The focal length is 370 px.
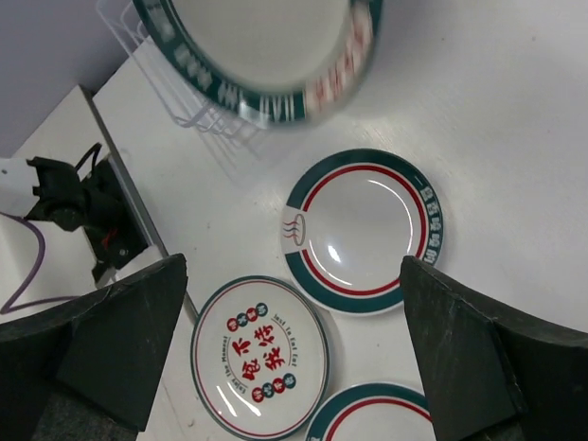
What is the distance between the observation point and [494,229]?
0.40 m

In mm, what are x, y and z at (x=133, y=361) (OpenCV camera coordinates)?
(-46, 40, 106)

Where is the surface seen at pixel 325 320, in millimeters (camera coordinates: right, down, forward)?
(39, 124, 460)

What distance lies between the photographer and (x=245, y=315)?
50.4 centimetres

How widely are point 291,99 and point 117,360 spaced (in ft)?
0.79

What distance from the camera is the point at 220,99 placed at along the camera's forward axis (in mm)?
321

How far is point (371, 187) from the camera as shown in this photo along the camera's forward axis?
0.46 m

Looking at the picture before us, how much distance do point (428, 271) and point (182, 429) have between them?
1.713 feet

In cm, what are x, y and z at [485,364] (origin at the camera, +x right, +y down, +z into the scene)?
(4.0, 3.1, 7.7)

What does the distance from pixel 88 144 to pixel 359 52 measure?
625 millimetres

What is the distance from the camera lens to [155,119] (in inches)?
25.40

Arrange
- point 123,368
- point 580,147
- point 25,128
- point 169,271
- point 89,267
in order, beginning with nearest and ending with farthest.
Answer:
point 123,368
point 169,271
point 580,147
point 89,267
point 25,128

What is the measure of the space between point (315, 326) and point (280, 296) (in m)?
0.06

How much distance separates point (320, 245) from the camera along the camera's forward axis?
1.568 feet

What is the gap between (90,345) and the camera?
0.282 ft

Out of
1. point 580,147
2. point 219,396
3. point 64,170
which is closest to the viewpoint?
point 580,147

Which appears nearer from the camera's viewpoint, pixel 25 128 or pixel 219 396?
pixel 219 396

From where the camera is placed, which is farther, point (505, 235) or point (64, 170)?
point (64, 170)

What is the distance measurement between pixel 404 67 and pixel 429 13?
7.7 cm

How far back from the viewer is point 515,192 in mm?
393

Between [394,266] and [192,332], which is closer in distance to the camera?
[394,266]

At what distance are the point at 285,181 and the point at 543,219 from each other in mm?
311

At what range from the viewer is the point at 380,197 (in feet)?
1.49
